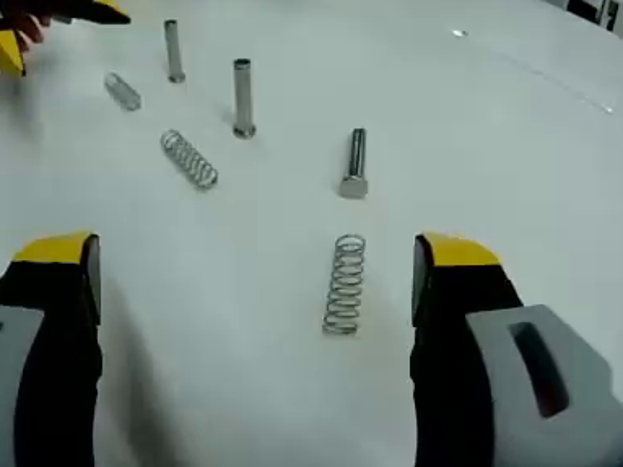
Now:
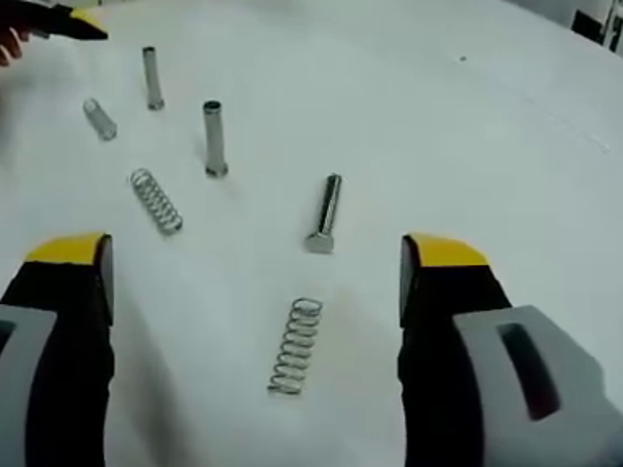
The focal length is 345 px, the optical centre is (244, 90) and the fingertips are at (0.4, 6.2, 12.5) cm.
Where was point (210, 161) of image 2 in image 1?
[238, 121]
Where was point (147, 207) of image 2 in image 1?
[179, 166]
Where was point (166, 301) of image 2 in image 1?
[207, 252]
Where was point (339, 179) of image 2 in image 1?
[363, 132]
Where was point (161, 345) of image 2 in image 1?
[201, 297]
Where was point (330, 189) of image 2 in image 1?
[356, 140]
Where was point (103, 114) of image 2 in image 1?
[126, 87]
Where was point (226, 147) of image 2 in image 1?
[254, 106]
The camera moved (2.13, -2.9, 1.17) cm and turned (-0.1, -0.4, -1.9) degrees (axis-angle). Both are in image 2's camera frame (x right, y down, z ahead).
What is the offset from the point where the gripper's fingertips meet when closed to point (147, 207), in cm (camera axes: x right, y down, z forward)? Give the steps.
Match in image 1: (179, 166)
Lens distortion: too large to triangulate
Depth ~ 21.8 cm
Right of the camera ~ -6.6 cm
Down from the camera ~ 7.9 cm
Offset = (right, down, depth) - fingertips = (-6.6, 7.9, 21.8) - (0.4, 6.2, 12.5) = (-7.0, 1.7, 9.3) cm
Is that point where the fingertips would close? no
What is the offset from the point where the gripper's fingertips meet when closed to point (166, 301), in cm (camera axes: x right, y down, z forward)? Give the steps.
Match in image 1: (207, 252)
Lens distortion: too large to triangulate
Depth ~ 15.9 cm
Right of the camera ~ -4.2 cm
Down from the camera ~ 11.5 cm
Offset = (right, down, depth) - fingertips = (-4.2, 11.5, 15.9) - (0.4, 6.2, 12.5) = (-4.6, 5.3, 3.4) cm
Is that point where the fingertips would close? no
